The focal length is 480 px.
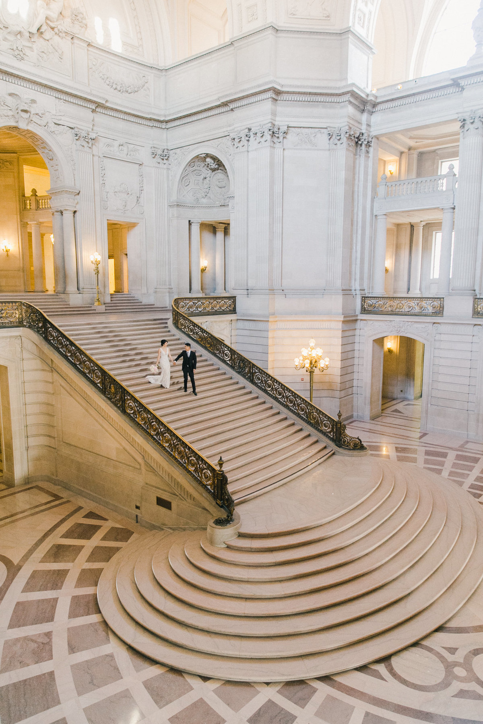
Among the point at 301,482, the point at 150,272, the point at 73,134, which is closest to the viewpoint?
the point at 301,482

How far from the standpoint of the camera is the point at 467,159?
14.7 meters

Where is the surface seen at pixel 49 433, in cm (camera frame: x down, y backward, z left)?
(181, -1212, 484)

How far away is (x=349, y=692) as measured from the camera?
18.7 feet

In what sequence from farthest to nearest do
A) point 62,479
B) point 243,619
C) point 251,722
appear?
point 62,479
point 243,619
point 251,722

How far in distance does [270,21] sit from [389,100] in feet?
15.2

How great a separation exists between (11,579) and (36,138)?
1325 centimetres

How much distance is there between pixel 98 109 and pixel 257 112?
5.63m

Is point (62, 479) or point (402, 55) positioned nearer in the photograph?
point (62, 479)

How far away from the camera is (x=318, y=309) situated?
1623 cm

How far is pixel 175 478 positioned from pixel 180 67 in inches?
624

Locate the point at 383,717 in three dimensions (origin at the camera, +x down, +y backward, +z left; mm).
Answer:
(3983, -5379, -1594)

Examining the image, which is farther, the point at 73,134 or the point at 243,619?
the point at 73,134

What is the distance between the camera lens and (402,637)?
6500 millimetres

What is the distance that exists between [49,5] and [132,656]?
17.5 m

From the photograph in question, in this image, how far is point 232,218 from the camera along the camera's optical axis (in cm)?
1692

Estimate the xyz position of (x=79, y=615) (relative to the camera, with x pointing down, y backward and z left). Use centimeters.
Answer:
(375, -711, 240)

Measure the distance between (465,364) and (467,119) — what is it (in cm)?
746

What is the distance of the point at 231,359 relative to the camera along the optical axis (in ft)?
44.9

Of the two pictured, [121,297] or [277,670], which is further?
[121,297]

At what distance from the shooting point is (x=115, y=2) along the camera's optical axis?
1700 cm

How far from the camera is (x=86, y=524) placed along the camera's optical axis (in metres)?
9.91

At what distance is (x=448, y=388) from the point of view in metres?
15.5
